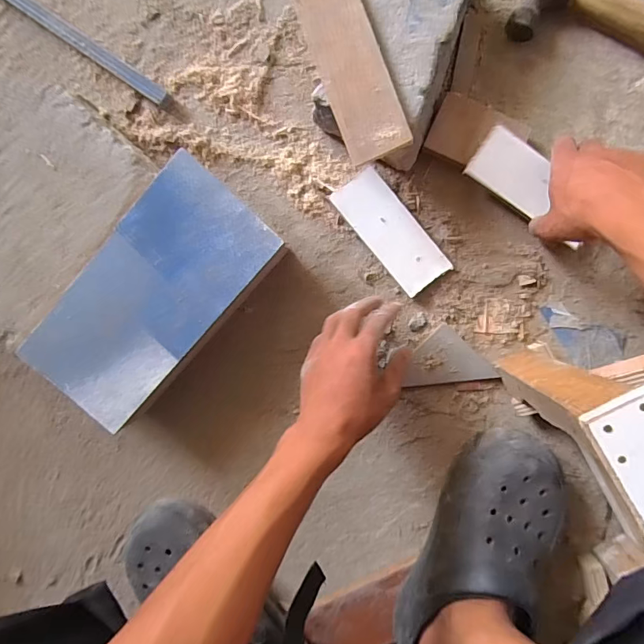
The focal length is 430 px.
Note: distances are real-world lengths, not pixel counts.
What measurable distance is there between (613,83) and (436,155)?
19.8 cm

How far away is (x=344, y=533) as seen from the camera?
0.516 m

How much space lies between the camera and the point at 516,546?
1.402 ft

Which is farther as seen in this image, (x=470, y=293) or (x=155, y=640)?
(x=470, y=293)

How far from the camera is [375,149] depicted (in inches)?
15.49

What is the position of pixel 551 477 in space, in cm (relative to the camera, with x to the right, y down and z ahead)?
(22.8, 15.4, 43.6)

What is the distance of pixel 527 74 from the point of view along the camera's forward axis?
1.512 ft

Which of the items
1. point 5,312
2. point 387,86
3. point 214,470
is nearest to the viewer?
point 387,86

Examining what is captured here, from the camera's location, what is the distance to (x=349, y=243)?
48.6 cm

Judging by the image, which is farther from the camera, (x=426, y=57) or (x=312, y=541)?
(x=312, y=541)

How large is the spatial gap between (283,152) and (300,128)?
0.106 ft

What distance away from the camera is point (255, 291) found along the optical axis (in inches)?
19.51

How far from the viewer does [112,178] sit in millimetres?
424

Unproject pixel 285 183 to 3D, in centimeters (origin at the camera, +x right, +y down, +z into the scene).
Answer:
(-4.2, -15.9, 48.3)

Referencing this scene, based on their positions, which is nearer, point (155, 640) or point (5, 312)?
point (155, 640)

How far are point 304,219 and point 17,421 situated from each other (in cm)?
43.8

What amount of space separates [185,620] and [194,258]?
0.967 ft

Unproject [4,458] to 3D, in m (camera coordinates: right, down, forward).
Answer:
(-0.400, 0.170, 0.531)

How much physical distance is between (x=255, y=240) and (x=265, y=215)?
0.084 m

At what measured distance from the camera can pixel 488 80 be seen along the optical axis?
0.461m

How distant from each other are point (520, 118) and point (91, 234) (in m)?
0.468

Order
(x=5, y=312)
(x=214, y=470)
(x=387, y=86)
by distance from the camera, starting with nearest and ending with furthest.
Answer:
1. (x=387, y=86)
2. (x=5, y=312)
3. (x=214, y=470)

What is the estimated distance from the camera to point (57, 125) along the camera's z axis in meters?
0.422
